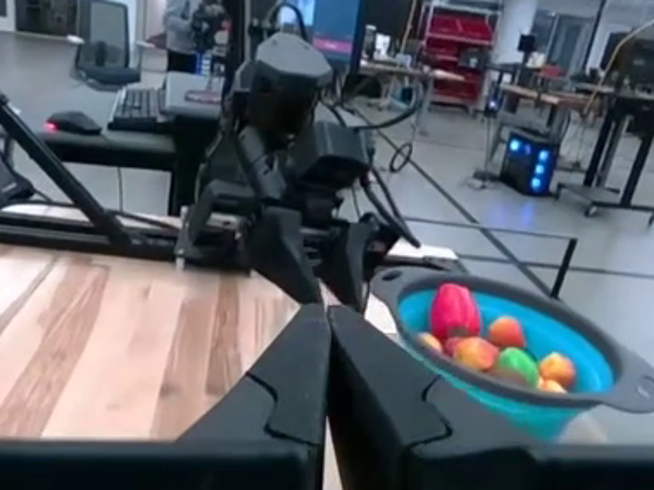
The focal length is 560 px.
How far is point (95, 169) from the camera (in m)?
1.212
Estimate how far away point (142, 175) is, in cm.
121.5
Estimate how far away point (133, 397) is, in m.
0.527
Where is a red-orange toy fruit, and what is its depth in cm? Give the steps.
Pixel: (473, 351)
Opposite edges: (454, 346), (496, 360)
Size in the image = √((496 − 454)² + (360 − 346)²) = 44 px
Real size ≈ 3.5 cm
Depth = focal length × real size ÷ size in the image = 560 × 3.5 ÷ 44 = 44.5 cm
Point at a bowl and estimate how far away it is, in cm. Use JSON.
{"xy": [620, 383], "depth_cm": 42.4}
